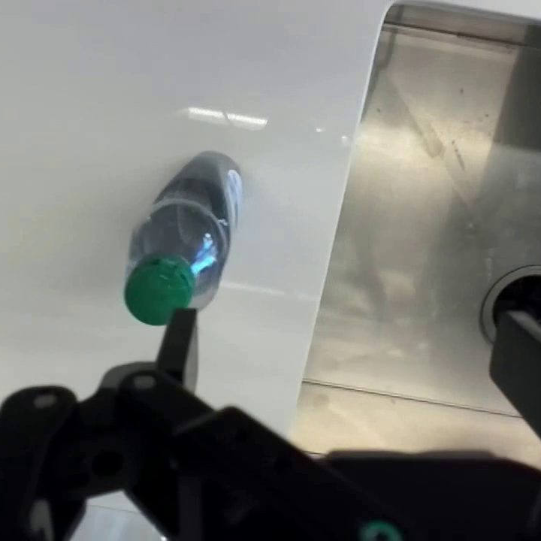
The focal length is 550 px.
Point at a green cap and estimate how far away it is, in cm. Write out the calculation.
Position in the image: (161, 282)
Opposite edges: (130, 311), (188, 264)
Apparent size = √((188 - 130)² + (311 - 264)²) = 75 px
True size ≈ 3.7 cm
Distance from the camera = focal length · true size / apparent size = 550 · 3.7 / 75 = 27.1 cm
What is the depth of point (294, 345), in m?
0.496
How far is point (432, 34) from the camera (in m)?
0.555
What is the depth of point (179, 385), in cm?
11.4
